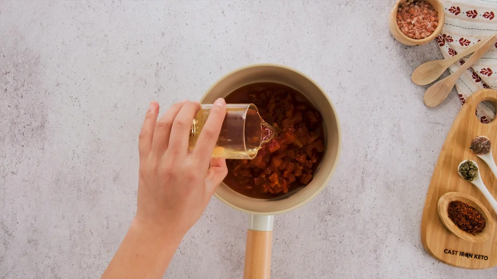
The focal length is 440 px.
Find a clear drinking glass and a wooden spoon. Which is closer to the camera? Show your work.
Clear drinking glass: at (235, 131), depth ≈ 48.3 cm
Wooden spoon: at (440, 65), depth ≈ 65.8 cm
Comparison: 48.3 < 65.8
Closer: clear drinking glass
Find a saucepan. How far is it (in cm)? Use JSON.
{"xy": [291, 198], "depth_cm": 54.4}
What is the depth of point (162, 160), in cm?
46.2
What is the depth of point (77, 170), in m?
0.694
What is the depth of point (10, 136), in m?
0.709
